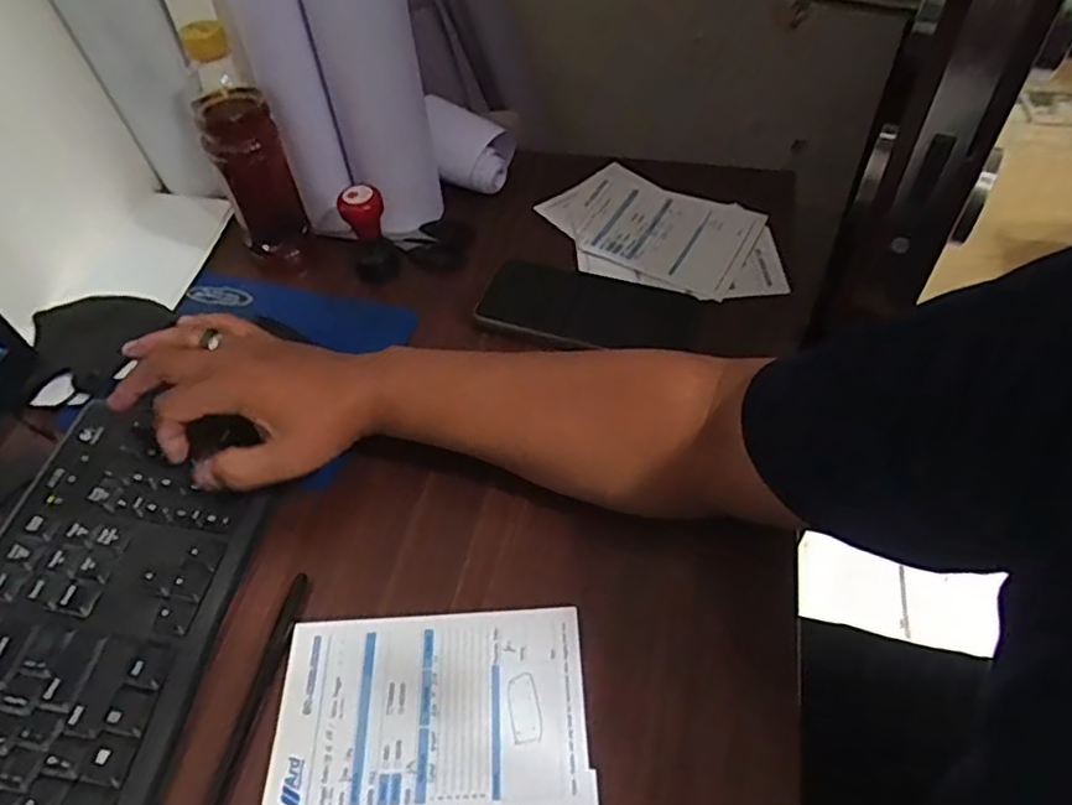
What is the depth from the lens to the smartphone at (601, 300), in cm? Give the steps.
Edge pixels: (485, 290), (694, 336)
Actual size across the view ≈ 16.7 cm
Apparent size = √((694 − 485)² + (336 − 290)²) = 214 px
Focal length ≈ 730 px
Depth = focal length × actual size ÷ apparent size = 730 × 16.7 ÷ 214 = 57.0 cm
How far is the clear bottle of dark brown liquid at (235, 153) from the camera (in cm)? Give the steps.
Edge pixels: (195, 20), (284, 257)
Actual size across the view ≈ 19.8 cm
Apparent size = √((284 − 195)² + (257 − 20)²) = 253 px
Depth = focal length × actual size ÷ apparent size = 730 × 19.8 ÷ 253 = 57.1 cm
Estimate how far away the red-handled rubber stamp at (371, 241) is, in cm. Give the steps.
Edge pixels: (353, 185), (383, 282)
Actual size across the view ≈ 8.2 cm
Apparent size = √((383 − 353)² + (282 − 185)²) = 102 px
Depth = focal length × actual size ÷ apparent size = 730 × 8.2 ÷ 102 = 58.7 cm
